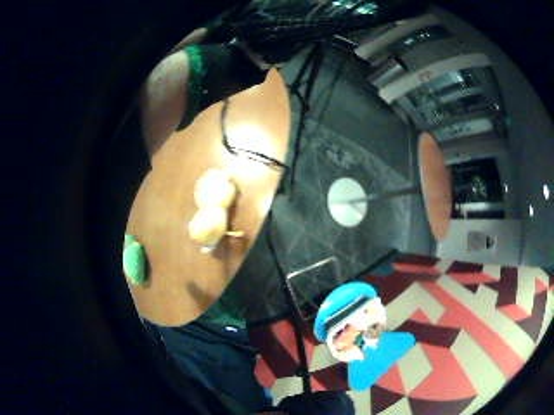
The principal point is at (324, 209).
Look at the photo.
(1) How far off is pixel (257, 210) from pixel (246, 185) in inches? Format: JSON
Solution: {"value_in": 1.7}
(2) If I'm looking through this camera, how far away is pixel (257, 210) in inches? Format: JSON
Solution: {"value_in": 8.3}
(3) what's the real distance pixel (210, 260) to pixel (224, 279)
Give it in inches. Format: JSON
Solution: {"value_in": 1.6}
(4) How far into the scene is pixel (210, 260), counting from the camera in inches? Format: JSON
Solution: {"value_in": 6.9}
